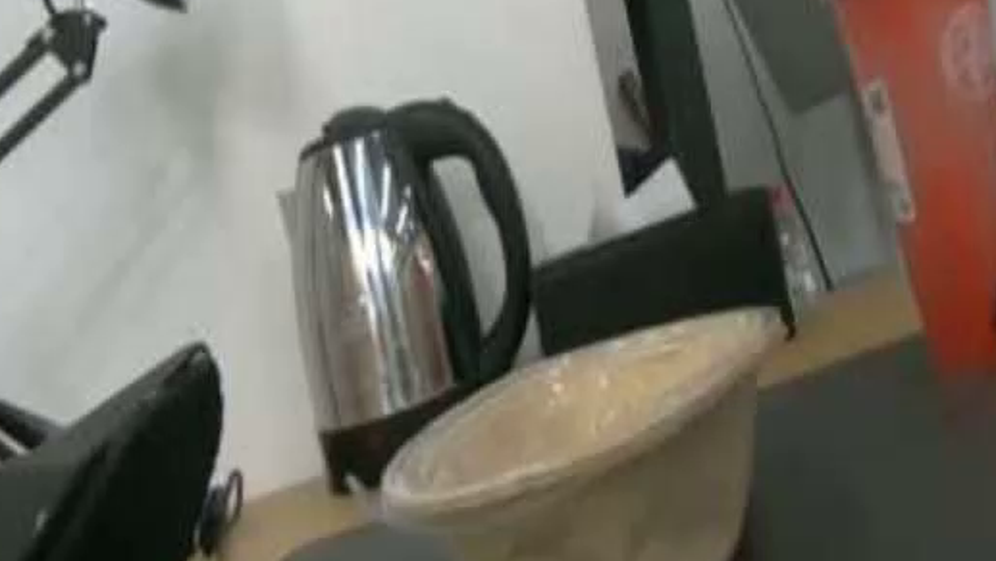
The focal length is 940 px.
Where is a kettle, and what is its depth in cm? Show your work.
Location: (393, 347)
Endpoints: (298, 307), (528, 274)
Size in pixels = √((528 − 298)² + (307 − 274)²) = 232 px
Physical size ≈ 19.5 cm
Depth = focal length × physical size / size in pixels = 940 × 19.5 / 232 = 79.0 cm
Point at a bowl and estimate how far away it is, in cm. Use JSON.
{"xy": [586, 488], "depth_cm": 29.0}
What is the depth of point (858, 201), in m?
2.875
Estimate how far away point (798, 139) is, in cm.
288.7
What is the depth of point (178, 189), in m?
0.932
